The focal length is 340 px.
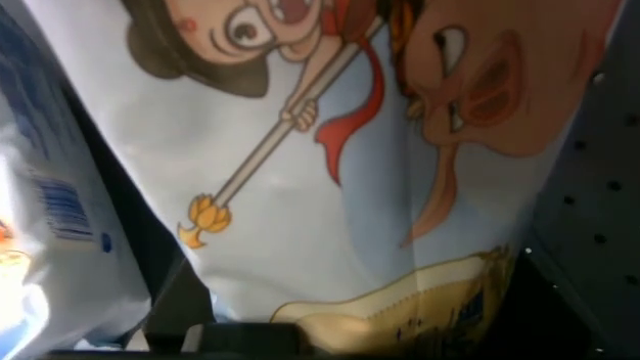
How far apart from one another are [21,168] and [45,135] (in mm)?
27

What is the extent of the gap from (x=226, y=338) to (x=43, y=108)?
16.3cm

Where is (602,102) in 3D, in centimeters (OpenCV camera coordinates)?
(14.8, -4.0, 17.4)

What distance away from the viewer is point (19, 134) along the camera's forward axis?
133 mm

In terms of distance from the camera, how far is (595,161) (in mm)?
185

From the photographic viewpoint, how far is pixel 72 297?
12.3cm

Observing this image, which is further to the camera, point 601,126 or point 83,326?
point 601,126

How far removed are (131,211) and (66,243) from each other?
0.101 m

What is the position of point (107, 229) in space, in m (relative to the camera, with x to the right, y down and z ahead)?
(-0.106, 0.025, 0.165)

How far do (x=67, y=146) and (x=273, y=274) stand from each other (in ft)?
0.525

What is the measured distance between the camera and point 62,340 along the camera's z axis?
0.401 feet

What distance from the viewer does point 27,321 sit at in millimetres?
107

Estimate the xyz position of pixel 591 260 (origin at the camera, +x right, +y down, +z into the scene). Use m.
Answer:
(0.165, 0.049, 0.203)

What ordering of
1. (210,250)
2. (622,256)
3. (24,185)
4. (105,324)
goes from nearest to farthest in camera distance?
(210,250), (24,185), (105,324), (622,256)

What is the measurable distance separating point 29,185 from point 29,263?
3.2cm

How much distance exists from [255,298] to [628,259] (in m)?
0.228

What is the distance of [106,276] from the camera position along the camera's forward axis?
0.491 feet

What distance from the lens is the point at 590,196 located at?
19.3 centimetres

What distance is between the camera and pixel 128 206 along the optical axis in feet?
0.735

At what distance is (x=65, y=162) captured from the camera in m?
0.154

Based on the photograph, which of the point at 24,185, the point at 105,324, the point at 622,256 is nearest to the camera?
the point at 24,185

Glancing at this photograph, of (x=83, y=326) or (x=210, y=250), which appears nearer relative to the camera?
(x=210, y=250)

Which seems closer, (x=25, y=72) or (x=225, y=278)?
(x=225, y=278)
